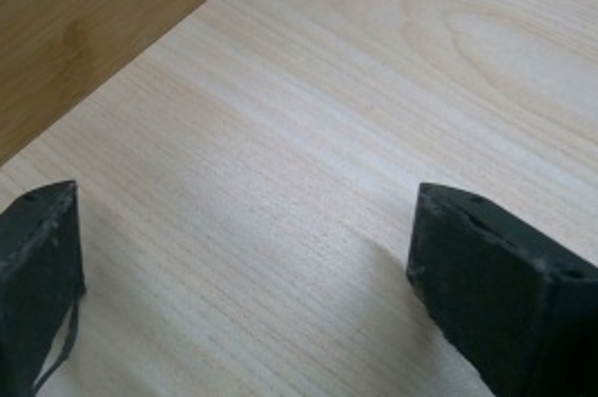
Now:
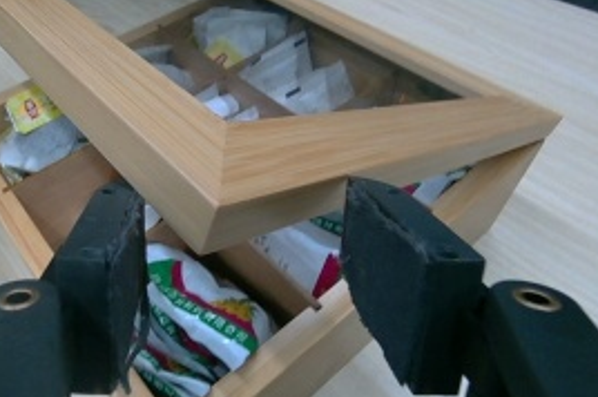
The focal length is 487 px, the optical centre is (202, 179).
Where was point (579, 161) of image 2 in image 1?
out of view
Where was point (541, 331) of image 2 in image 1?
on the gripper
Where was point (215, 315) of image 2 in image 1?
out of view
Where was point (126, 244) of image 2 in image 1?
on the gripper
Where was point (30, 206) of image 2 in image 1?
out of view
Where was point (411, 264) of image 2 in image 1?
on the gripper
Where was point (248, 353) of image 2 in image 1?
out of view
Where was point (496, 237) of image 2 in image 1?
out of view
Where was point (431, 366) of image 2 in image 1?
on the gripper
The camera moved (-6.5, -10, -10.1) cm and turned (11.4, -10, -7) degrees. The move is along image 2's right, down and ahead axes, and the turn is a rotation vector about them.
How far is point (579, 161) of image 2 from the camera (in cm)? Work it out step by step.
Match in image 1: out of view, so can't triangulate
Depth ≈ 31.9 cm
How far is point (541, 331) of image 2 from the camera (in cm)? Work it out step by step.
Match in image 1: it moves with the camera, so can't triangulate
Depth ≈ 5.8 cm
